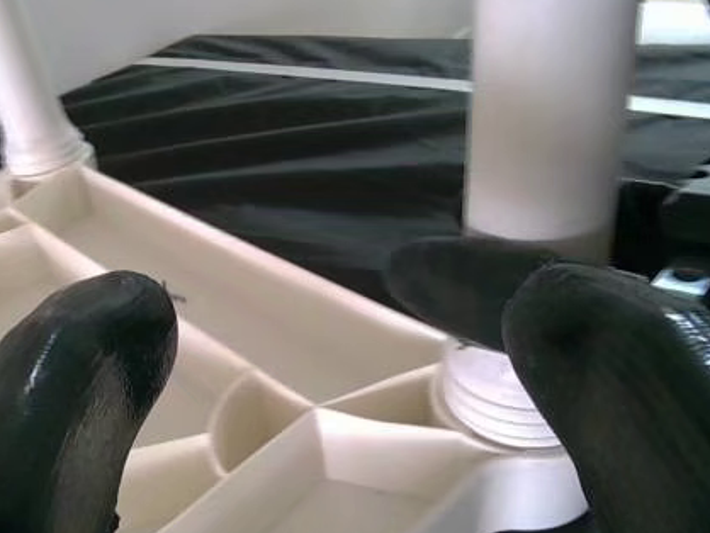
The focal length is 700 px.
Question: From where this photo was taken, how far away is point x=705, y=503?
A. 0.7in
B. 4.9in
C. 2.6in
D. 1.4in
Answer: C. 2.6in

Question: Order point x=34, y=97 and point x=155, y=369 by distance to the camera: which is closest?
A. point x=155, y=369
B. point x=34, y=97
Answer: A. point x=155, y=369

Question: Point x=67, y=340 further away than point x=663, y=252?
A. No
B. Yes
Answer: A. No

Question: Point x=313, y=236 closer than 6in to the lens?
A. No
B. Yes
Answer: A. No

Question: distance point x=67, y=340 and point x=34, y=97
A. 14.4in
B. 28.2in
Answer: A. 14.4in

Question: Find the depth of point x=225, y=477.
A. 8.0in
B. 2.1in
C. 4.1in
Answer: A. 8.0in

